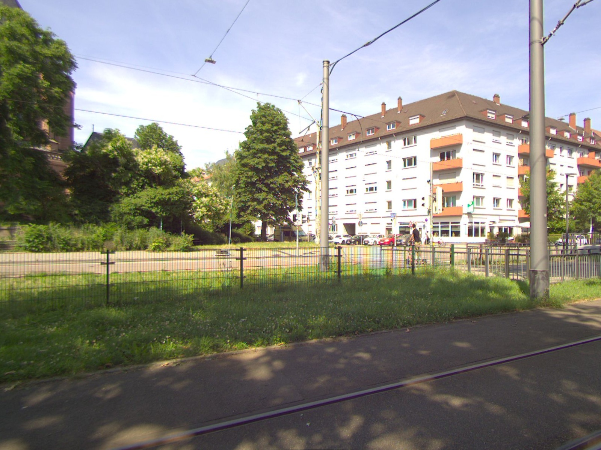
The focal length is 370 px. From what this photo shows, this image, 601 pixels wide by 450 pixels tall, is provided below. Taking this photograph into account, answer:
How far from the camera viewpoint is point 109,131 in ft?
105

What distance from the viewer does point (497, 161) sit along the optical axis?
159 feet

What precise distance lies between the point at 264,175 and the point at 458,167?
2410cm

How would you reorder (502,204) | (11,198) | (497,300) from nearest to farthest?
1. (497,300)
2. (11,198)
3. (502,204)

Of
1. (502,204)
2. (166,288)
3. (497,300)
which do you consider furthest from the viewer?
(502,204)

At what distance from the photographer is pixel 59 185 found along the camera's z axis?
3213 centimetres

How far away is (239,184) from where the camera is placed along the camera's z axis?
47.2 m

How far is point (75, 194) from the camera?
34630 mm

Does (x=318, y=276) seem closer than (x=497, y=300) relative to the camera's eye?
No

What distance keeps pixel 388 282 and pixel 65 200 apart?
30.9m

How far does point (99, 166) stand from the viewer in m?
35.4

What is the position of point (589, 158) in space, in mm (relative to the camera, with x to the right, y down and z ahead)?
(47279, -10515, 57931)

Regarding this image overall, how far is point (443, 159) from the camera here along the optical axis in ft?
152

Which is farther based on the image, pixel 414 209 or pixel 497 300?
pixel 414 209

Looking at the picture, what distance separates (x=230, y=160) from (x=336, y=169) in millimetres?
17697

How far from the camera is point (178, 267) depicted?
15684 millimetres

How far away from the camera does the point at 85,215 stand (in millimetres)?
32089

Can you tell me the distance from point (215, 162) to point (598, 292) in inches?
2138

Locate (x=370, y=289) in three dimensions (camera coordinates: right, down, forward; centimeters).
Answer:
(157, 139, 821)

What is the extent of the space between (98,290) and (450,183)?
44057 mm

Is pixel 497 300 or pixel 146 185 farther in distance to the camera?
pixel 146 185

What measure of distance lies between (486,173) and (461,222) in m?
7.86

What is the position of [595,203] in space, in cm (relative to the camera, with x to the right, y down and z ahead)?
(3415, -236, 4093)
